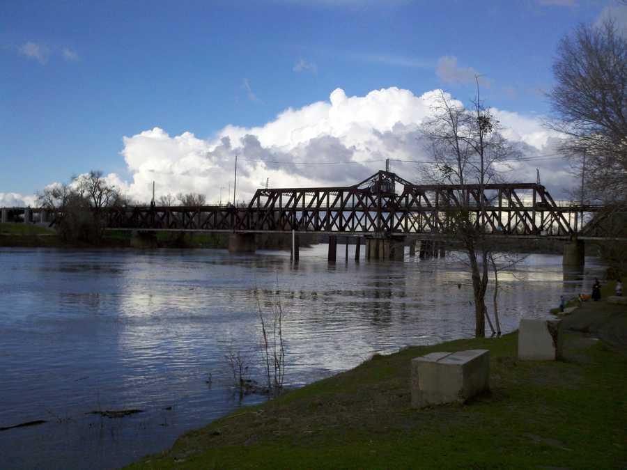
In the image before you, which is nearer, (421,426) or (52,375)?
(421,426)

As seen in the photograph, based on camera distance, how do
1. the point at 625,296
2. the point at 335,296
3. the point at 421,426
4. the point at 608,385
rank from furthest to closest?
the point at 335,296, the point at 625,296, the point at 608,385, the point at 421,426

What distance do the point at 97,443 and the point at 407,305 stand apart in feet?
98.9

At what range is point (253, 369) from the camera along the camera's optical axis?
19547mm

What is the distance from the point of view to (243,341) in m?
24.9

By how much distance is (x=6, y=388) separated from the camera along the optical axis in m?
16.6

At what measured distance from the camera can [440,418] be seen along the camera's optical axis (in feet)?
34.5

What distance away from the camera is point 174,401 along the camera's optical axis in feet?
51.5

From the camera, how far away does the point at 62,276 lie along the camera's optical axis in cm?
5909

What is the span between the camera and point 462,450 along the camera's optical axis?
28.9 feet

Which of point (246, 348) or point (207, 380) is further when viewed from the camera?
point (246, 348)

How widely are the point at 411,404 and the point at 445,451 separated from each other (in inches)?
110

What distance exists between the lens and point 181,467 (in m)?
9.19

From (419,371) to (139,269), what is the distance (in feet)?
221

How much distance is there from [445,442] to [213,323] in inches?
875

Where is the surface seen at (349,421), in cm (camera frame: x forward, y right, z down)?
(1101, 61, 317)

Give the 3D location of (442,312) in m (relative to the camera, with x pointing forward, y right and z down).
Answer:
(37.16, 7.40, 4.43)

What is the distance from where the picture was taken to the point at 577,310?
31.0 metres

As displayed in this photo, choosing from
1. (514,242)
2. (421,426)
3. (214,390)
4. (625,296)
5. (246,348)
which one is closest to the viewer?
(421,426)

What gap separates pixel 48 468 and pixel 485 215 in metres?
20.5

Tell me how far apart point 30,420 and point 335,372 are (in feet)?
27.8

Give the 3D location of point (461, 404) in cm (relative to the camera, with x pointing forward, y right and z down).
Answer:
(1114, 254, 291)

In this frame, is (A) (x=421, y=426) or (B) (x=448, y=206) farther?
(B) (x=448, y=206)
